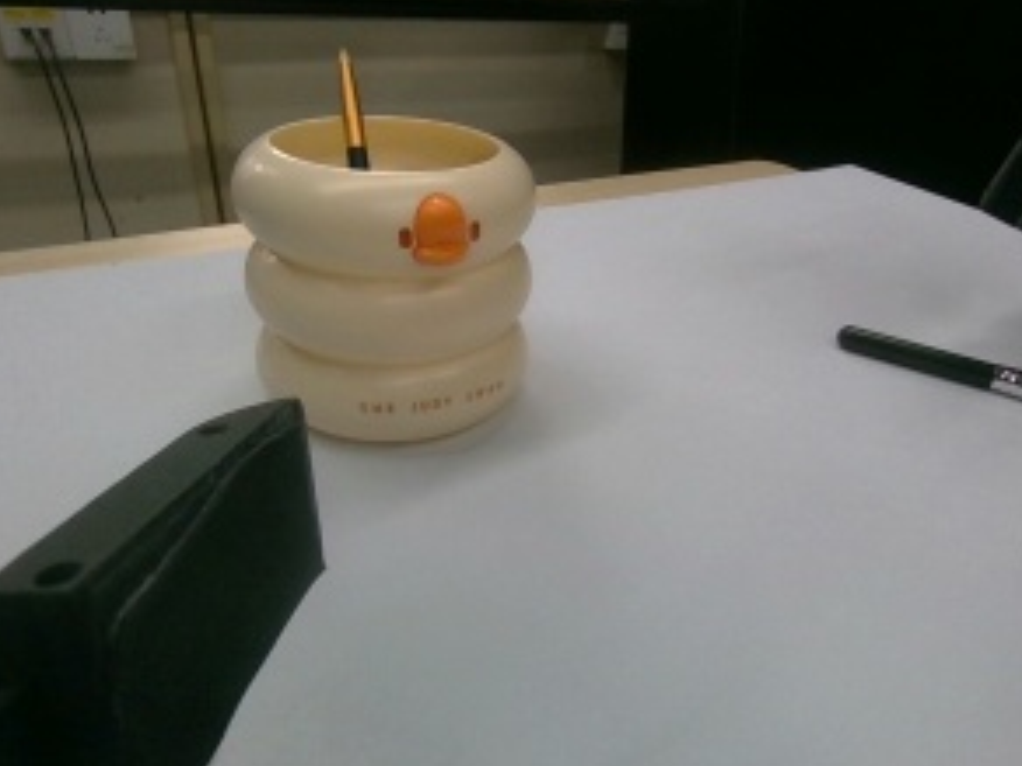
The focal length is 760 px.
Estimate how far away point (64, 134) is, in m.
1.200
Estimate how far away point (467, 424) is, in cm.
28.1
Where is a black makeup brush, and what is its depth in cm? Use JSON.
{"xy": [985, 372], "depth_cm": 35.4}
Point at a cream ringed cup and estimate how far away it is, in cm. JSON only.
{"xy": [393, 267], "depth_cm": 23.6}
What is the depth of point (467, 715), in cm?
18.7
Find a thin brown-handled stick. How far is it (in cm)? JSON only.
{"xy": [351, 113], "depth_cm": 28.1}
